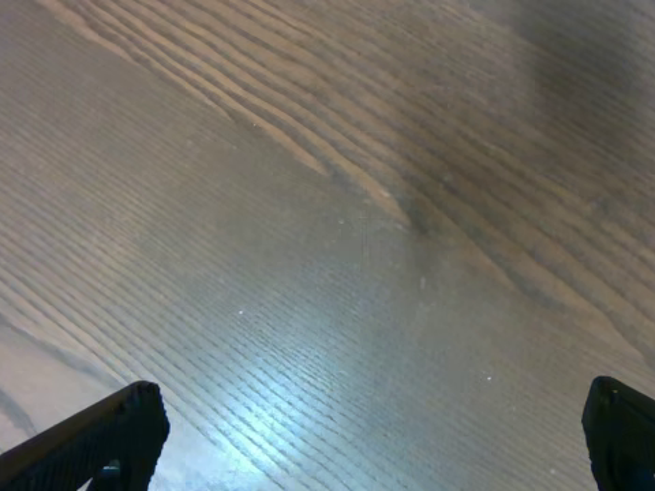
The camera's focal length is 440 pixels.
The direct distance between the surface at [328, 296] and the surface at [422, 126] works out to 4.9in.
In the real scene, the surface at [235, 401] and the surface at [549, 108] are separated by 10.6in, point to point.
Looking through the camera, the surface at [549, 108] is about 10.5in away.
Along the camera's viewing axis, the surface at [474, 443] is 10.2in out.
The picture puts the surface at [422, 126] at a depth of 10.9in.
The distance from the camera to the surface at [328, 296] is 11.0in.
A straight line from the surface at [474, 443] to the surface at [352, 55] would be 10.1in long.
